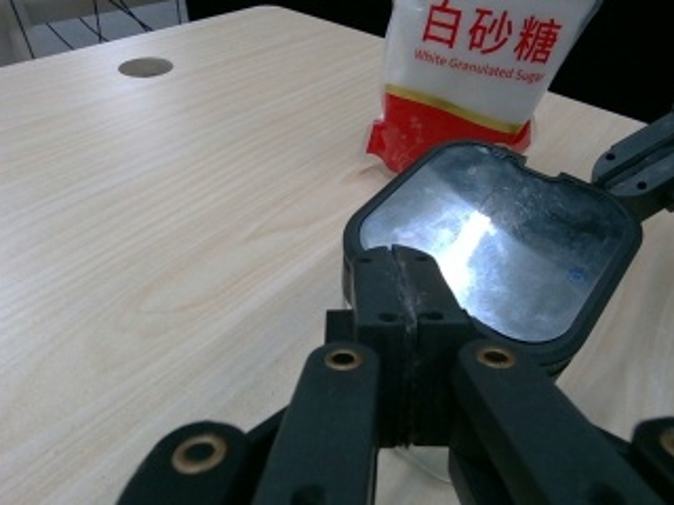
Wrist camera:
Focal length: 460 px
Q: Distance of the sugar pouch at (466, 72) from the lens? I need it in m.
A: The sugar pouch at (466, 72) sits about 0.248 metres away.
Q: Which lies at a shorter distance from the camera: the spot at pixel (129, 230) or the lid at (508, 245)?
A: The lid at (508, 245), by the look of it.
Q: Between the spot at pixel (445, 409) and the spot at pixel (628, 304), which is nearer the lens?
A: It's the spot at pixel (445, 409).
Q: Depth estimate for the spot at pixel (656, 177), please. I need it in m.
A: It's roughly 0.165 metres from the lens.
